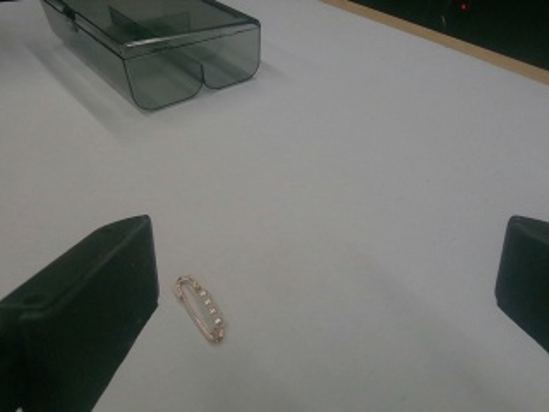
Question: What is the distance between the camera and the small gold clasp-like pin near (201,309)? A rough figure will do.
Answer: approximately 17cm

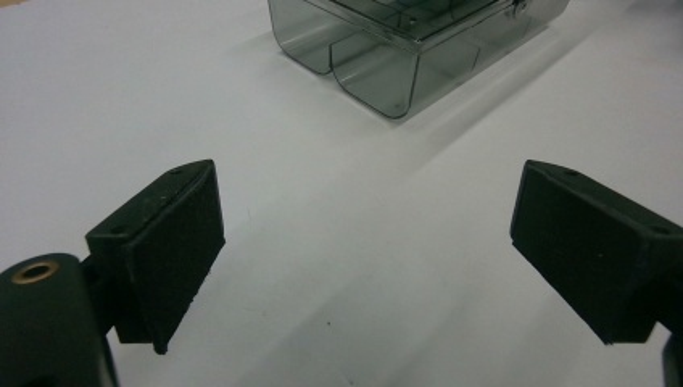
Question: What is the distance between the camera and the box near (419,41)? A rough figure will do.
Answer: approximately 16cm

